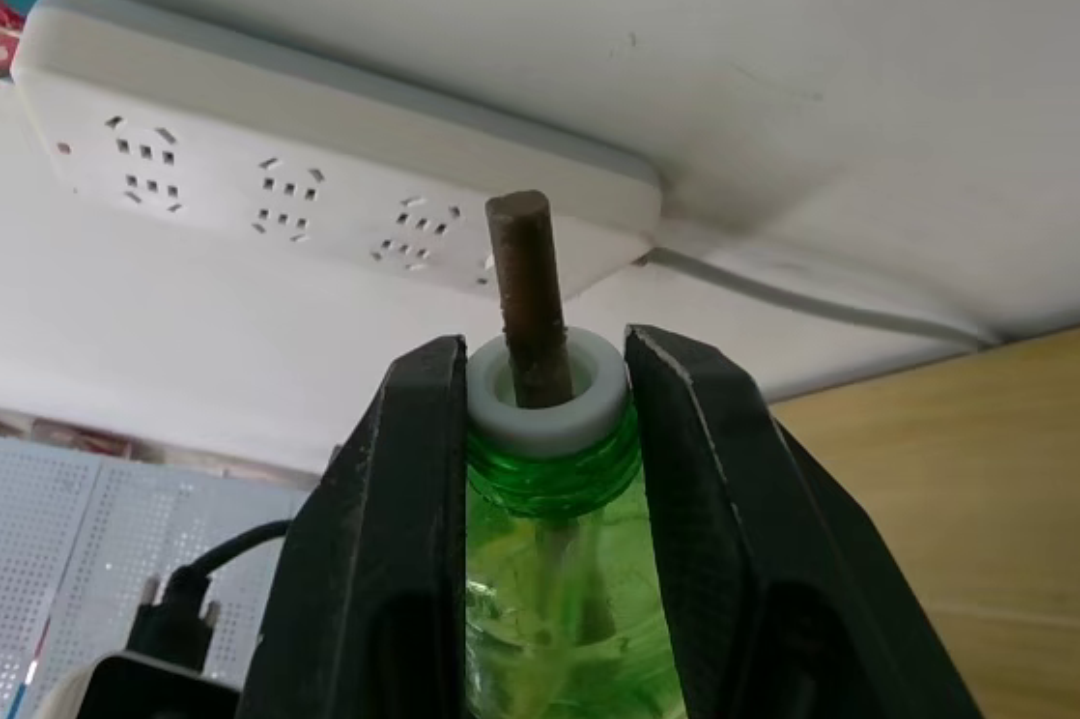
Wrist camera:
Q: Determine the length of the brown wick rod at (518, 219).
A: 1.0 in.
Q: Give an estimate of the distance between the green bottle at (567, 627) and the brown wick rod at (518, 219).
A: 2.0 in.
